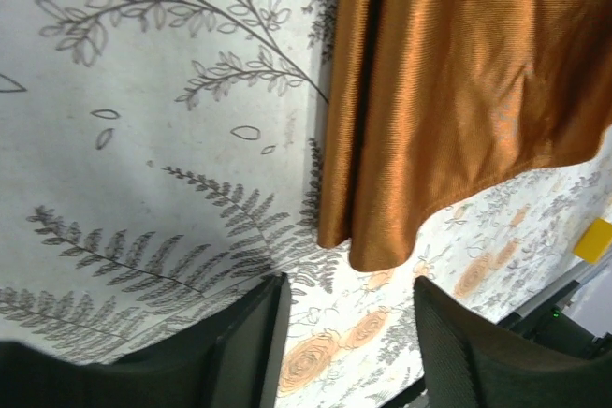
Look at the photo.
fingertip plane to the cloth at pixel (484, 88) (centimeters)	7.1
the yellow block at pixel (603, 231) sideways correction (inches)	11.5 to the right
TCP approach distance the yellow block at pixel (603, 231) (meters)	0.213
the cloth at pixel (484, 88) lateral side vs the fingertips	right
